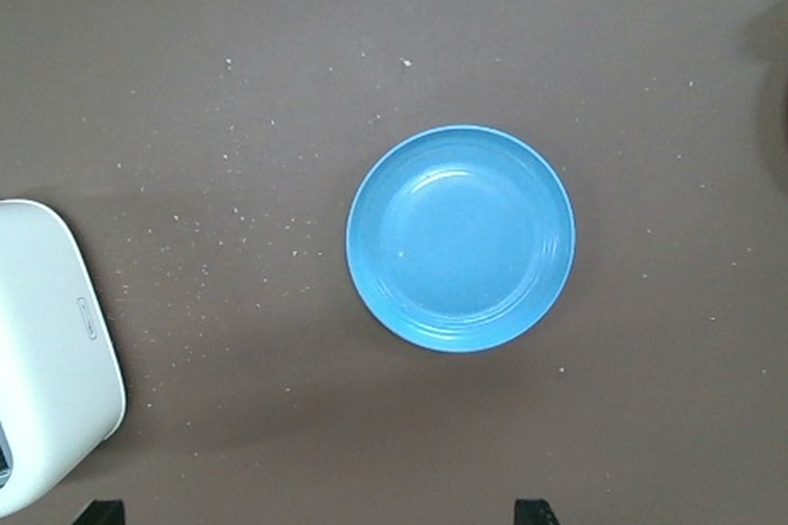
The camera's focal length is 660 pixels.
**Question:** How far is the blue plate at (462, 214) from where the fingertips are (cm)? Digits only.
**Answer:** 44.4

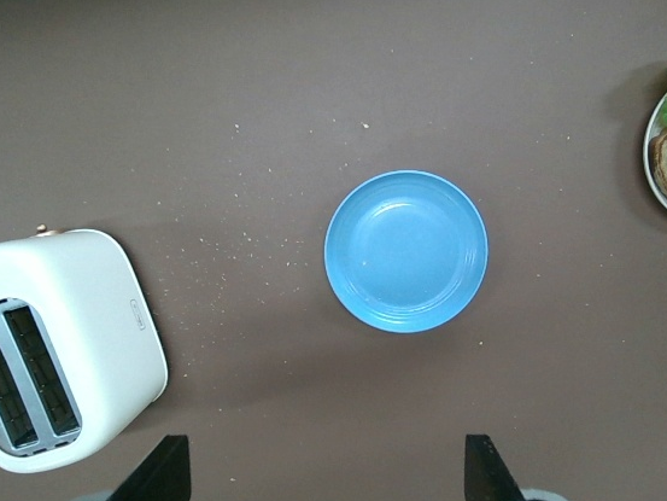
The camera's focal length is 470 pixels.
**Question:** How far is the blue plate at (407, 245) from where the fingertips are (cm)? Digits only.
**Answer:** 43.2

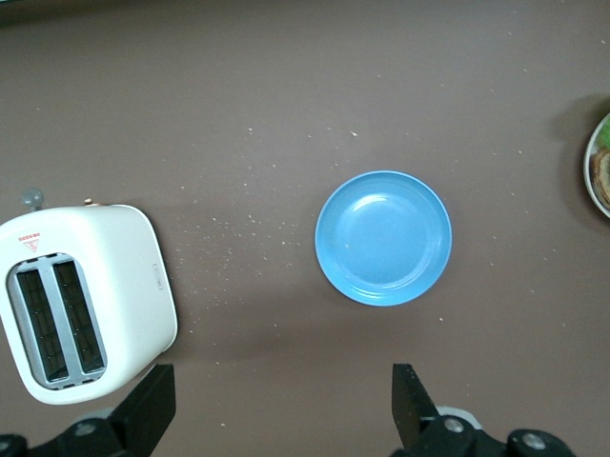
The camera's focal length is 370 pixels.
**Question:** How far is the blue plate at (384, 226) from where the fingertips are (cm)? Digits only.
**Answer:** 41.3

